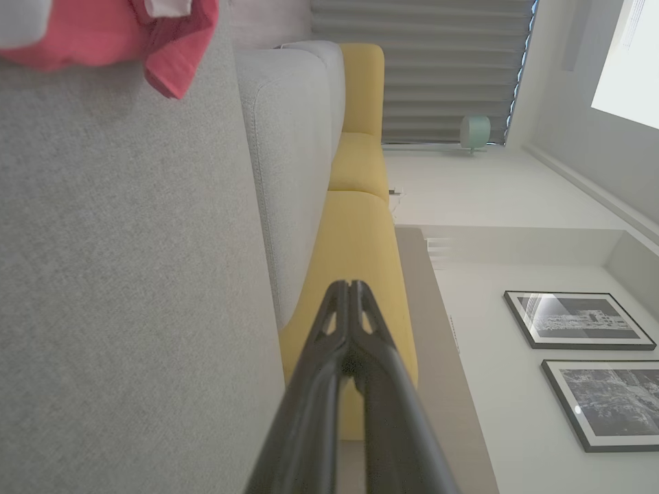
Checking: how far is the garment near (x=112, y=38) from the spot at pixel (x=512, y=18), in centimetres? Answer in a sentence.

The spot at pixel (x=512, y=18) lies at a distance from the garment near (x=112, y=38) of about 404.6 centimetres.

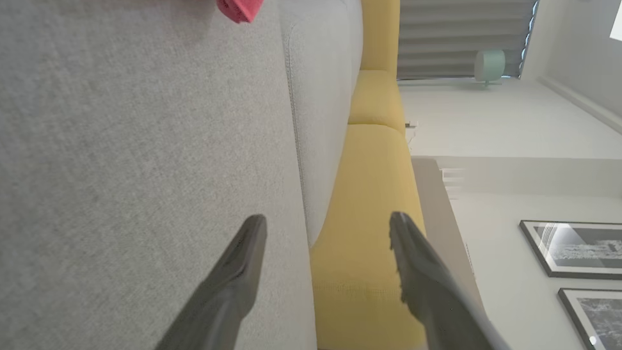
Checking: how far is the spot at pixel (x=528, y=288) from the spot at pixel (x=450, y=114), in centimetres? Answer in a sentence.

The spot at pixel (x=450, y=114) lies at a distance from the spot at pixel (x=528, y=288) of about 162.1 centimetres.

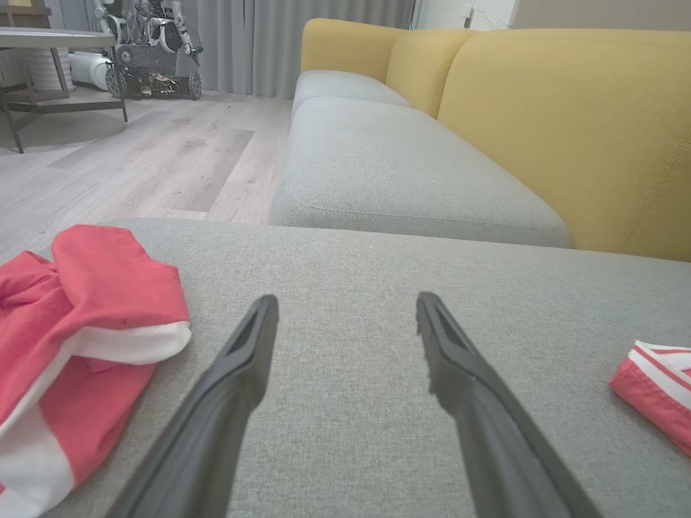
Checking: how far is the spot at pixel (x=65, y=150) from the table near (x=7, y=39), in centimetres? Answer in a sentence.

The table near (x=7, y=39) lies at a distance from the spot at pixel (x=65, y=150) of about 45.3 centimetres.

